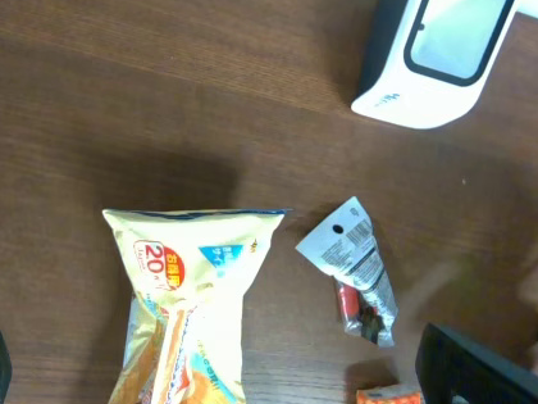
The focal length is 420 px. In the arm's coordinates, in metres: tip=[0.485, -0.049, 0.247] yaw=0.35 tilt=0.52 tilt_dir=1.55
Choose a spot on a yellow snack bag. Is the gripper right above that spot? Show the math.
Yellow snack bag: pixel (194, 252)
Where the gripper would land: (157, 259)
Offset right in the picture ≈ 0.025 m
Offset up in the picture ≈ 0.005 m
Picture right, in the arm's axes = (cos(yaw), sin(yaw)) = (cos(0.35), sin(0.35)) = (0.939, 0.343)
Picture up, in the arm's axes = (-sin(yaw), cos(yaw)) = (-0.343, 0.939)
Move = offset right × picture right + offset up × picture up = 0.025 × (0.939, 0.343) + 0.005 × (-0.343, 0.939) = (0.022, 0.013) m
New position = tip + move = (0.485, -0.049) + (0.022, 0.013) = (0.507, -0.036) m
Length of the move = √(0.022² + 0.013²) = 0.026 m
Lined up (within 0.02 m)? 0.026 ≥ 0.02, so no
